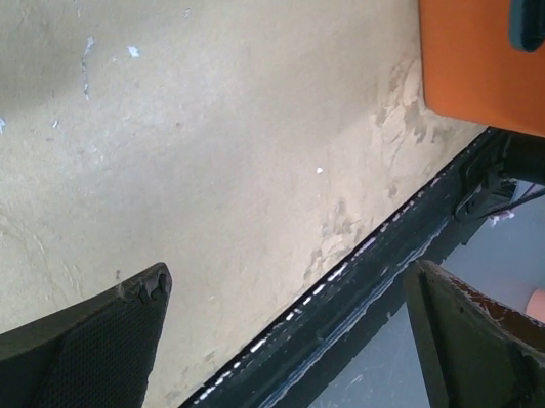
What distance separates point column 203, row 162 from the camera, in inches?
Its depth is about 11 inches.
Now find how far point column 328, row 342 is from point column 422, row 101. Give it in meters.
Close to 0.24 meters.
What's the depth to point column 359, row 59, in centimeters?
It's roughly 34 centimeters from the lens.
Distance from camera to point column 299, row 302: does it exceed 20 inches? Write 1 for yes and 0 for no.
0
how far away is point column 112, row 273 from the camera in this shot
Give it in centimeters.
Around 27 centimeters.
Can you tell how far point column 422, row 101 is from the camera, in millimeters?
Roughly 407 millimeters from the viewpoint.
